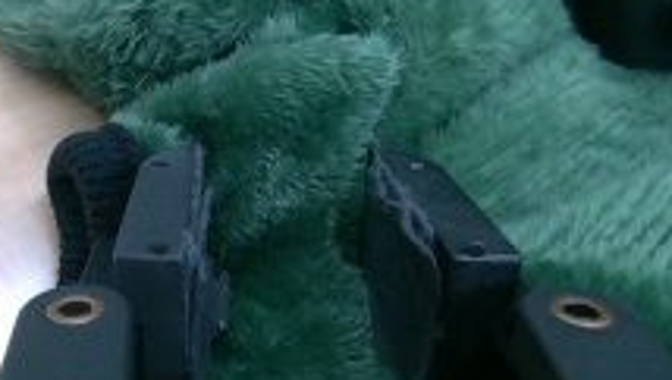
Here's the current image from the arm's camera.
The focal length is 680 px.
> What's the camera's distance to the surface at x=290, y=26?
0.11 m
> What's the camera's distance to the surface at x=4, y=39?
0.11 m
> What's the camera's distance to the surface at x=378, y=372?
0.09 m
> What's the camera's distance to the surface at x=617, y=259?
0.10 m
